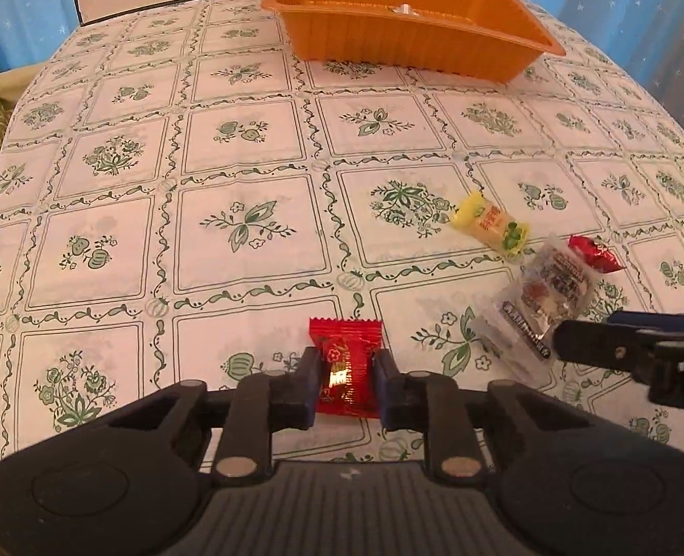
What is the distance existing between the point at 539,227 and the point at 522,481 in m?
0.214

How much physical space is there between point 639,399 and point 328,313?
19.3cm

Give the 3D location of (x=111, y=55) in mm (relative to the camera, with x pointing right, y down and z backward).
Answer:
(-258, -241, -315)

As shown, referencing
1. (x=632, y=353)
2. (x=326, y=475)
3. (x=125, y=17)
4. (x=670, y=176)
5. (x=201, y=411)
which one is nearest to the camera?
(x=326, y=475)

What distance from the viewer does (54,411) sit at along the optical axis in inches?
5.78

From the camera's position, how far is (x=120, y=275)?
0.190 meters

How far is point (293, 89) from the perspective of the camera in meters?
0.288

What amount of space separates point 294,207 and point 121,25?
0.423 meters

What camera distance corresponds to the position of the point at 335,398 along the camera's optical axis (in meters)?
0.144

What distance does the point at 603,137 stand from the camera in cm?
30.0

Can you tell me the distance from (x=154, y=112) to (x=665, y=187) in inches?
18.78

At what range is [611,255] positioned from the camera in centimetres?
19.3

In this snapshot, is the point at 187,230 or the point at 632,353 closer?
the point at 632,353

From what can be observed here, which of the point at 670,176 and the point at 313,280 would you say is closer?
the point at 313,280

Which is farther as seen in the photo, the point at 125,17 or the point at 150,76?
the point at 125,17

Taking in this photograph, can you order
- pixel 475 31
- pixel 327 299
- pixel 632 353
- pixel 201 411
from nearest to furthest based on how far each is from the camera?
pixel 201 411, pixel 632 353, pixel 327 299, pixel 475 31

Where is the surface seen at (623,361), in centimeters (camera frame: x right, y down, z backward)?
(11.7, 3.6, -12.6)

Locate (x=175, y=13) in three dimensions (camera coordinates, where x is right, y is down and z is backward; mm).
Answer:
(-221, -342, -380)

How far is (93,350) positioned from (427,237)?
0.641 feet

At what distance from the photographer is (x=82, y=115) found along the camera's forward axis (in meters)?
0.263

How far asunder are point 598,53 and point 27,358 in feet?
2.441

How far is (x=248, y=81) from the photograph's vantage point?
291mm

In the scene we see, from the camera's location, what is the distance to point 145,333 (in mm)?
175
